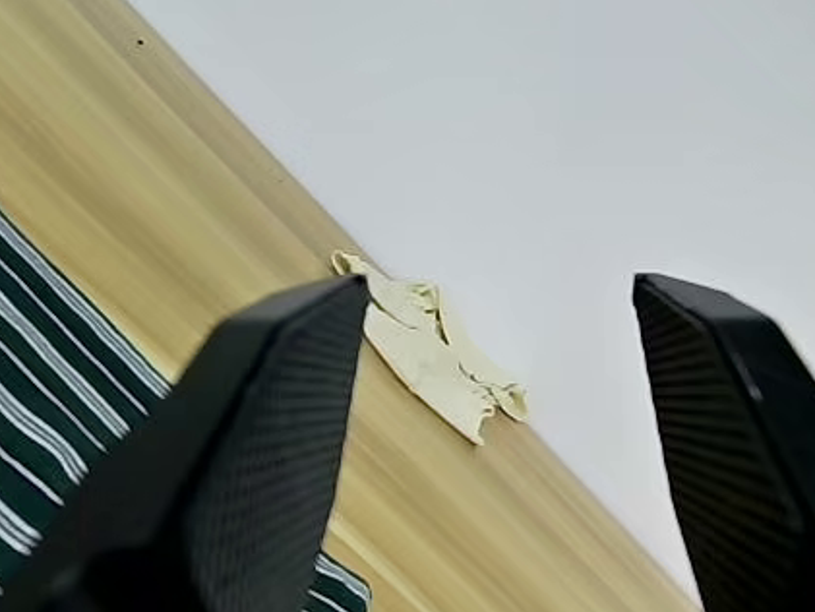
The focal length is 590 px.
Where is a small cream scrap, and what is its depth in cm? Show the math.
Location: (428, 347)
Endpoints: (349, 253), (489, 417)
Size in pixels = sqrt((489 - 349)^2 + (417 - 253)^2) = 216 px
Physical size: about 22.1 cm
Distance from the camera = focal length * physical size / size in pixels = 590 * 22.1 / 216 = 60.4 cm
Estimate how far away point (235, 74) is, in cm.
60.1
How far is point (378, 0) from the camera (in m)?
0.586
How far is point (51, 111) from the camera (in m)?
0.387
